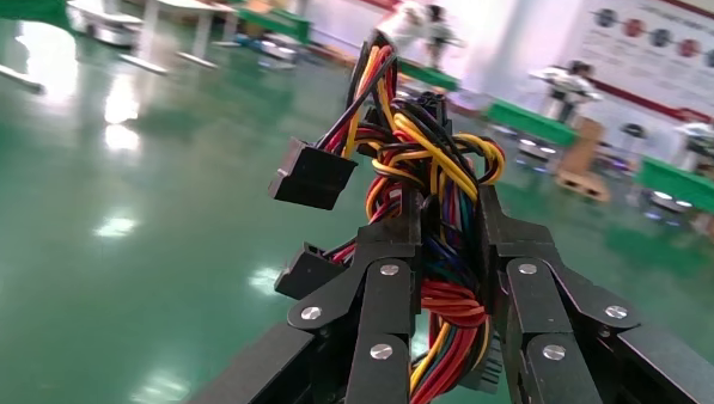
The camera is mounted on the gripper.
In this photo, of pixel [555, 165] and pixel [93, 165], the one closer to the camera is pixel [93, 165].
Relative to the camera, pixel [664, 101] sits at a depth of 7.1 m.
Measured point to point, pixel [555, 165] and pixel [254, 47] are 4.1 m apart.
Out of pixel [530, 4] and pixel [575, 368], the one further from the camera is pixel [530, 4].
